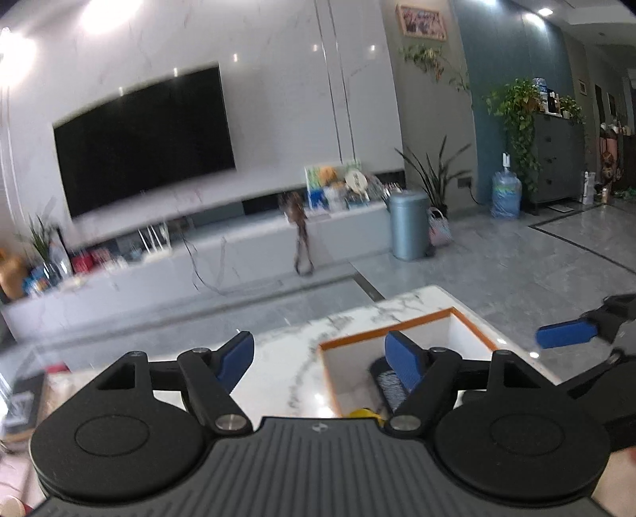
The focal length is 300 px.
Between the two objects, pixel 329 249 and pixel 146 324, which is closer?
pixel 146 324

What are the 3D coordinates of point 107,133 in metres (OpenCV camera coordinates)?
(-1.281, -0.795, 1.329)

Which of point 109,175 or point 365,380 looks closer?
point 365,380

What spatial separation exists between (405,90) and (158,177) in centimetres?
177.0

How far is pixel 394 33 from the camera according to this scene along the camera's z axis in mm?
1616

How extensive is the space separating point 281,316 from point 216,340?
0.332 metres

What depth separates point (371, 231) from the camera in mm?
1847

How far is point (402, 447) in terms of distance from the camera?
5.0 centimetres

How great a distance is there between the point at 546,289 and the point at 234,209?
6.250ft

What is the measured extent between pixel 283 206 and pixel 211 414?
1.948 m

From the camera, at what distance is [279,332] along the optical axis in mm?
616

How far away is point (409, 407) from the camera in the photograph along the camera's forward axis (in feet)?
0.209

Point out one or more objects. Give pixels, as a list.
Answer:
- tape measure (364,413)
- bottle (392,383)

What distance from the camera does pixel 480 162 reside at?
7.043 ft

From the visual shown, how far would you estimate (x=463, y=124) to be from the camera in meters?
2.001

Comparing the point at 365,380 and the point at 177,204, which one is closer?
the point at 365,380

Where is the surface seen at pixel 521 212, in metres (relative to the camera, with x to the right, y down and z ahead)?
(1.885, -0.483, 2.262)

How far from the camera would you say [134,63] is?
1262 mm
